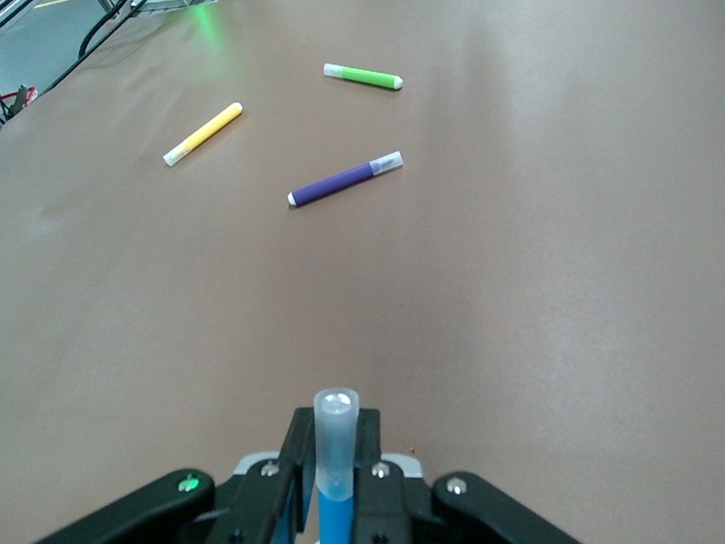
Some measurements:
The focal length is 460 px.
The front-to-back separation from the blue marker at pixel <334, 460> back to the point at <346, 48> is 21.4 inches.
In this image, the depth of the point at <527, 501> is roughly 11.2 inches.
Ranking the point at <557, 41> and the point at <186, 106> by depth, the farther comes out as the point at <186, 106>.
